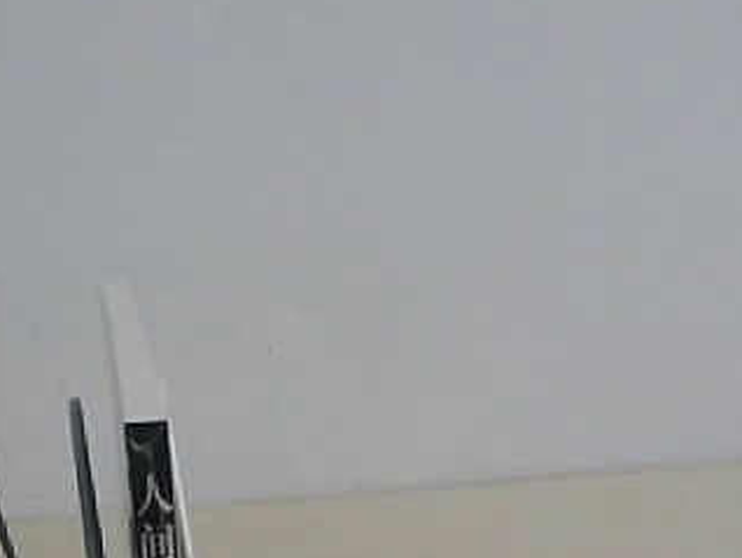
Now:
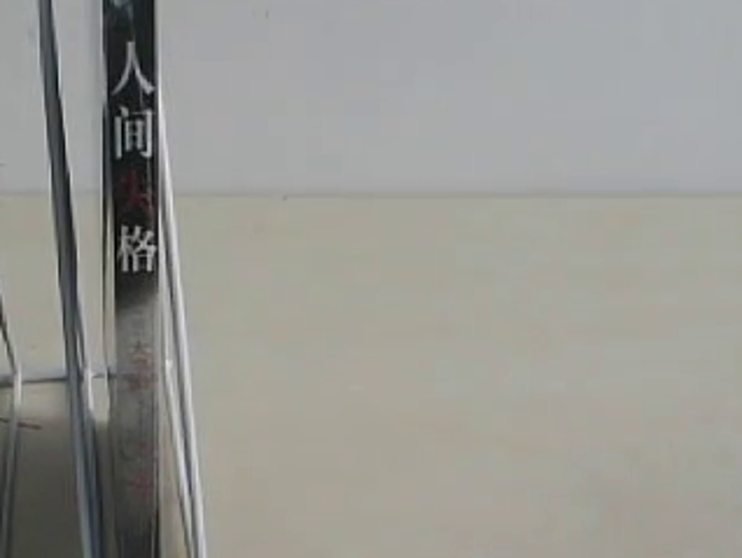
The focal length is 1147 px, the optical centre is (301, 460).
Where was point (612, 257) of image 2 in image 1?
[611, 537]
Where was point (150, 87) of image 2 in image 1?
[169, 506]
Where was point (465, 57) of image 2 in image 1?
[452, 367]
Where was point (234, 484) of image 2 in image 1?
out of view
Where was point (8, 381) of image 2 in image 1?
out of view
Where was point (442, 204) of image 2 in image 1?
[446, 496]
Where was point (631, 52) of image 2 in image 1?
[601, 350]
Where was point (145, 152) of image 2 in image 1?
[168, 557]
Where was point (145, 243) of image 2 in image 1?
out of view
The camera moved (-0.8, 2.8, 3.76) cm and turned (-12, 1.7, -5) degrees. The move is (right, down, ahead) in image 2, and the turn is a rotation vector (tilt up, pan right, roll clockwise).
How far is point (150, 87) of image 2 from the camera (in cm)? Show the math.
Match in image 1: (169, 506)
Lens distortion: small
Without the rotation = (169, 506) rotated by (12, -1.7, 5) degrees = (139, 250)
Shift in y = 250 − 87 = 163 px
Pixels from centre = 250 − 460 = -210 px
Depth = (focal length × move down − pixels from centre × move ahead) ÷ shift = (1147 × 2.8 − (-210) × 3.76) ÷ 163 = (3211.6 − (-789.6)) ÷ 163 = 4001.2 ÷ 163 = 24.5 cm
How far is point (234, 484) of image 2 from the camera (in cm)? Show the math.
Match in image 1: out of view, so can't triangulate
Depth ≈ 44.3 cm
